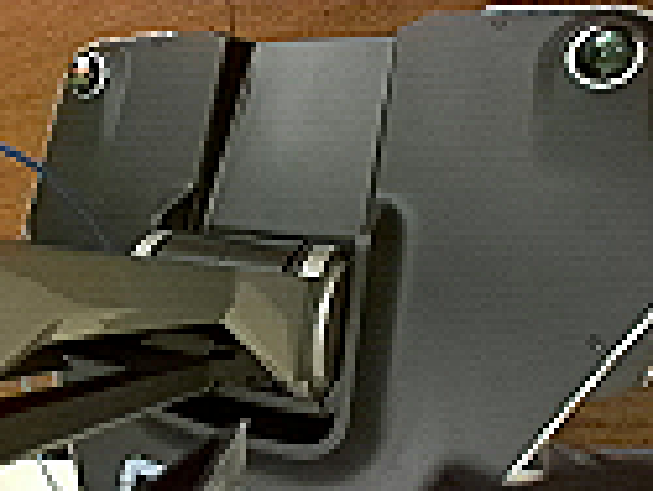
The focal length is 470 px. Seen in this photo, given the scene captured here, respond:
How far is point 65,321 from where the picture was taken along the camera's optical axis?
17.4cm

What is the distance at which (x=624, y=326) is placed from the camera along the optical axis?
0.36 m

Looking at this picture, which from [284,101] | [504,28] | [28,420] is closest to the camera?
[28,420]

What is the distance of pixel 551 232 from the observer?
1.279ft

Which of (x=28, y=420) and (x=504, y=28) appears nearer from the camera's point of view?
(x=28, y=420)

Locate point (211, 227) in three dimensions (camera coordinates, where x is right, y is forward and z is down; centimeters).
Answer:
(-12.3, 50.5, -2.0)

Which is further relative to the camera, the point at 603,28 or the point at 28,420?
the point at 603,28

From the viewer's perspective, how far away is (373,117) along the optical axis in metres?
0.47

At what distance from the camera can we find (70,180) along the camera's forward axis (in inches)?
21.53

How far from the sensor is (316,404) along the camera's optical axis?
38.6cm

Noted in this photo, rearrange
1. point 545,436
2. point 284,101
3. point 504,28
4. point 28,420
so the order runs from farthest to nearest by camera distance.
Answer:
1. point 284,101
2. point 504,28
3. point 545,436
4. point 28,420

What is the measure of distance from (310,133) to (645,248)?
310mm

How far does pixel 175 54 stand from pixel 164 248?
0.26 m

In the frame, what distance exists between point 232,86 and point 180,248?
0.22 metres

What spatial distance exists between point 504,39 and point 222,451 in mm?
422

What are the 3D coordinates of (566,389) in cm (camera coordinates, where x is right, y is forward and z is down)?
(18.9, 37.3, 11.4)

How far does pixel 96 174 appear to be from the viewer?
53.7 cm

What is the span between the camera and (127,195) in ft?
1.70

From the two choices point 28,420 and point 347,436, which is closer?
point 28,420

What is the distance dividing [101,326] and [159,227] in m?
0.32

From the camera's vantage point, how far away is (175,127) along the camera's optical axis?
1.685ft

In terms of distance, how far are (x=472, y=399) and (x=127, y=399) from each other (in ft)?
0.89

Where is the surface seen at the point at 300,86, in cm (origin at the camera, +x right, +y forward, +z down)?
(-2.8, 50.3, -17.0)
